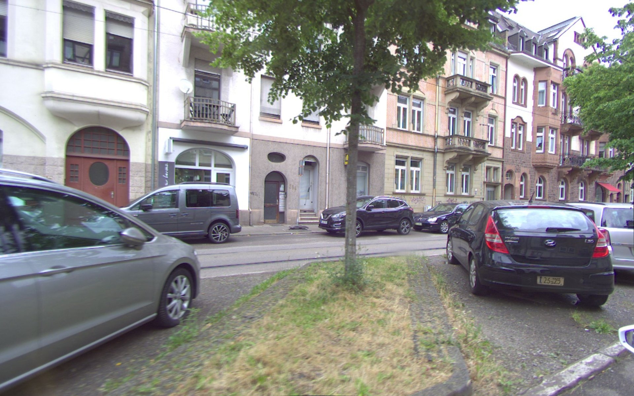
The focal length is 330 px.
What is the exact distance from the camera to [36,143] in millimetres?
11193

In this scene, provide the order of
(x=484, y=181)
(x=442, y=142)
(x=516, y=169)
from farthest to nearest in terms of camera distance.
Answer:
(x=516, y=169) > (x=484, y=181) > (x=442, y=142)

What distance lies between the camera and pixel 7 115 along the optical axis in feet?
35.4

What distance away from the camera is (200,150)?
14451mm

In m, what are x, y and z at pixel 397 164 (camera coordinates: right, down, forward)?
(4.84, -2.14, 20.08)

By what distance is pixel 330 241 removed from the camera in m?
10.8

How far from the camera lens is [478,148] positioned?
71.9 ft

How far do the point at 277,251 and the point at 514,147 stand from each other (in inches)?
979

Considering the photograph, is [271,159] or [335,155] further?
[335,155]

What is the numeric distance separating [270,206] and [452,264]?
1039 centimetres

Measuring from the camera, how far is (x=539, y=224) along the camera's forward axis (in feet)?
14.7

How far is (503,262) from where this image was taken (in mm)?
4640

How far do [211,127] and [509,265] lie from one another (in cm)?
1214

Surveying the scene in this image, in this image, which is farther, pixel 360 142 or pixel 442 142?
pixel 442 142

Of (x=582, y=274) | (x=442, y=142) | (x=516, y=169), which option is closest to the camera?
(x=582, y=274)

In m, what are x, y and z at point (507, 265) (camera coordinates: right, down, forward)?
(2.60, 0.87, 4.51)

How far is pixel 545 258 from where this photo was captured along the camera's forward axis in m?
4.45

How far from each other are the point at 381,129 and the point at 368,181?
9.68 ft

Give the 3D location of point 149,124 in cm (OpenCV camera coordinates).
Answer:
(-675, -289, 1292)

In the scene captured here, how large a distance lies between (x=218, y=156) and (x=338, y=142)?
20.4 ft

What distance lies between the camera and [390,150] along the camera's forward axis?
763 inches

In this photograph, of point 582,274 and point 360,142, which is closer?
point 582,274

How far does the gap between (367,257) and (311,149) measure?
10498 millimetres
